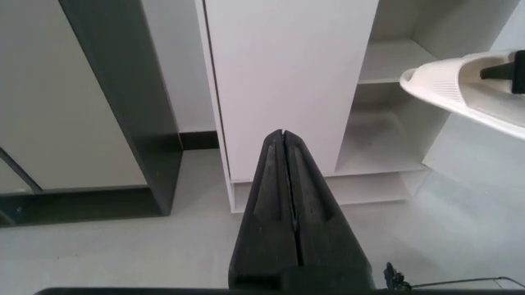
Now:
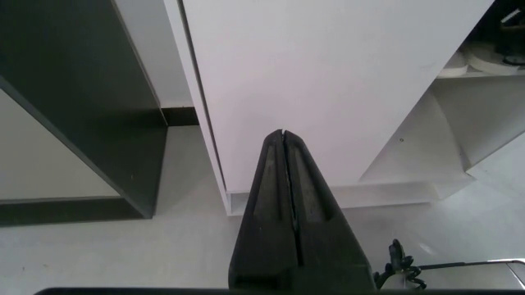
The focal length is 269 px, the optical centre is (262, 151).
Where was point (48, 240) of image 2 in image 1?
[80, 236]
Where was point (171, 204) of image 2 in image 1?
[184, 207]
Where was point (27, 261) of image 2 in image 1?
[62, 253]
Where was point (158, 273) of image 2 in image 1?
[172, 260]
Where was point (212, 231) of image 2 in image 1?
[219, 227]
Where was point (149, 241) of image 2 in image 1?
[165, 235]
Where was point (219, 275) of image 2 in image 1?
[224, 261]
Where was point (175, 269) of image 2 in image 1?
[187, 257]
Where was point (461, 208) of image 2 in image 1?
[433, 204]
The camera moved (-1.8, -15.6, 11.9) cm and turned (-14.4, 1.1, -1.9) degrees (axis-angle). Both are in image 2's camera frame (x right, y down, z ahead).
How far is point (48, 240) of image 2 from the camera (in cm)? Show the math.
Match in image 1: (80, 236)
Lens distortion: small
With the camera's turn undone = (80, 236) rotated by (14.4, -1.1, 1.9) degrees = (79, 160)
Shift in y = 160 − 240 = -80 px
Pixels from centre = 160 − 151 = 9 px
Depth = (focal length × move down − pixels from centre × move ahead) ÷ shift = (269 × (-15.6) − 9 × 11.9) ÷ (-80) = (-4196.4 − 107.1) ÷ (-80) = -4303.5 ÷ (-80) = 53.8 cm
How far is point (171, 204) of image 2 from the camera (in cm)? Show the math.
Match in image 1: (184, 207)
Lens distortion: small
With the camera's turn undone = (184, 207) rotated by (14.4, -1.1, 1.9) degrees = (179, 136)
Shift in y = 136 − 204 = -68 px
Pixels from centre = 136 − 151 = -15 px
Depth = (focal length × move down − pixels from centre × move ahead) ÷ shift = (269 × (-15.6) − (-15) × 11.9) ÷ (-68) = (-4196.4 − (-178.5)) ÷ (-68) = -4017.9 ÷ (-68) = 59.1 cm
